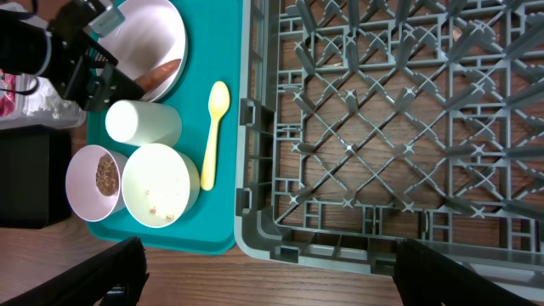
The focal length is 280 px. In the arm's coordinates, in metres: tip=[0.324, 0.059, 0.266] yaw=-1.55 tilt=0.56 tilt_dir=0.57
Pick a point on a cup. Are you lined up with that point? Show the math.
Cup: pixel (142, 122)
Where the gripper would land: (335, 187)
Error right in the picture ≈ -0.243 m
Error up in the picture ≈ 0.084 m
Picture right, in the arm's axes = (cos(yaw), sin(yaw)) = (cos(-1.55), sin(-1.55)) = (0.021, -1.000)
Picture up, in the arm's axes = (-sin(yaw), cos(yaw)) = (1.000, 0.021)
Move = error right × picture right + error up × picture up = -0.243 × (0.021, -1.000) + 0.084 × (1.000, 0.021) = (0.079, 0.245) m
Target = tip + move = (0.324, 0.059) + (0.079, 0.245) = (0.403, 0.304) m
Distance to move = √(0.079² + 0.245²) = 0.257 m
Lined up (within 0.02 m)? 0.257 ≥ 0.02, so no
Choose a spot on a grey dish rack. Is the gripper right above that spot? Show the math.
Grey dish rack: pixel (497, 109)
Where the gripper would land: (335, 187)
Error right in the picture ≈ 0.171 m
Error up in the picture ≈ 0.089 m
Picture right, in the arm's axes = (cos(yaw), sin(yaw)) = (cos(-1.55), sin(-1.55)) = (0.021, -1.000)
Picture up, in the arm's axes = (-sin(yaw), cos(yaw)) = (1.000, 0.021)
Move = error right × picture right + error up × picture up = 0.171 × (0.021, -1.000) + 0.089 × (1.000, 0.021) = (0.093, -0.169) m
Target = tip + move = (0.324, 0.059) + (0.093, -0.169) = (0.417, -0.110) m
Distance to move = √(0.093² + (-0.169)²) = 0.193 m
Lined up (within 0.02 m)? 0.193 ≥ 0.02, so no
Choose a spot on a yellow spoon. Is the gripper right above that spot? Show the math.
Yellow spoon: pixel (219, 97)
Where the gripper would land: (335, 187)
Error right in the picture ≈ -0.164 m
Error up in the picture ≈ 0.126 m
Picture right, in the arm's axes = (cos(yaw), sin(yaw)) = (cos(-1.55), sin(-1.55)) = (0.021, -1.000)
Picture up, in the arm's axes = (-sin(yaw), cos(yaw)) = (1.000, 0.021)
Move = error right × picture right + error up × picture up = -0.164 × (0.021, -1.000) + 0.126 × (1.000, 0.021) = (0.123, 0.167) m
Target = tip + move = (0.324, 0.059) + (0.123, 0.167) = (0.447, 0.226) m
Distance to move = √(0.123² + 0.167²) = 0.207 m
Lined up (within 0.02 m)? 0.207 ≥ 0.02, so no
